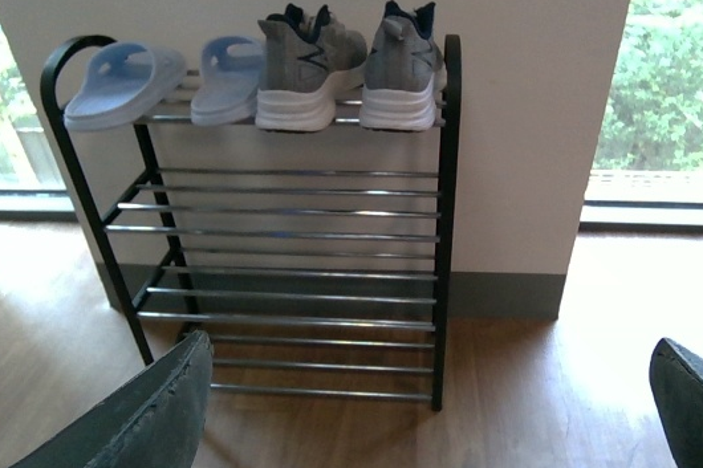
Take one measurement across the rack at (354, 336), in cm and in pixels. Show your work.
True size ≈ 50.2 cm
Opposite edges: (86, 222), (452, 222)
Size in pixels = 452 - 86 = 366 px
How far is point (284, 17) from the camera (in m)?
0.580
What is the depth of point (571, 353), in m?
1.016
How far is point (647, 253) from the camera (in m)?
1.278
